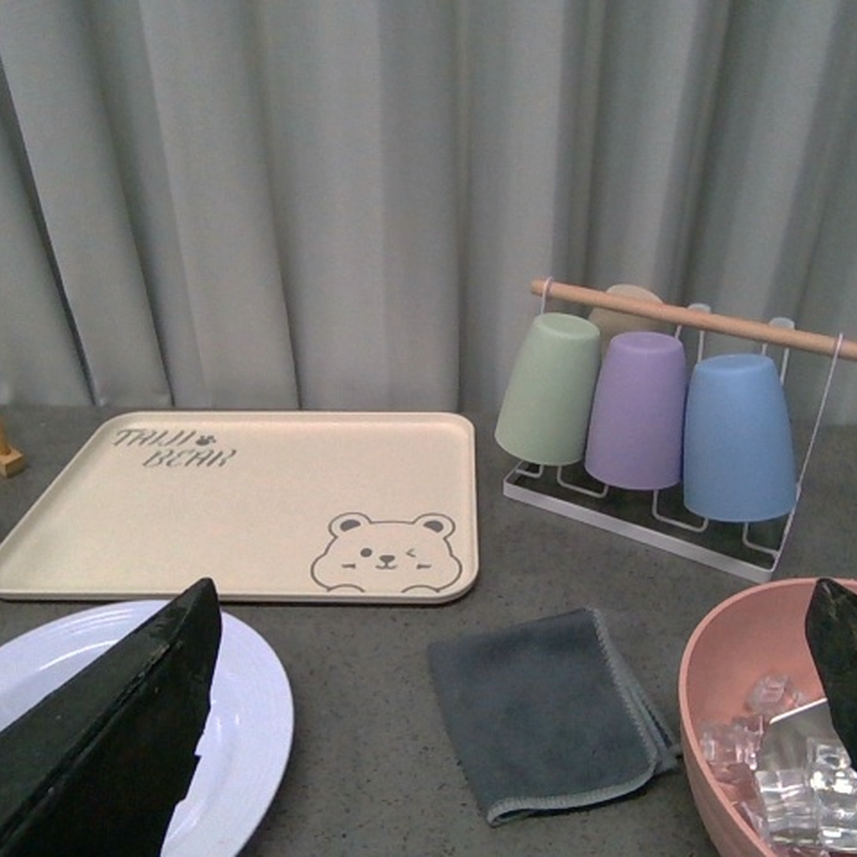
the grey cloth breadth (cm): 12.0
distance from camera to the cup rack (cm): 54.9
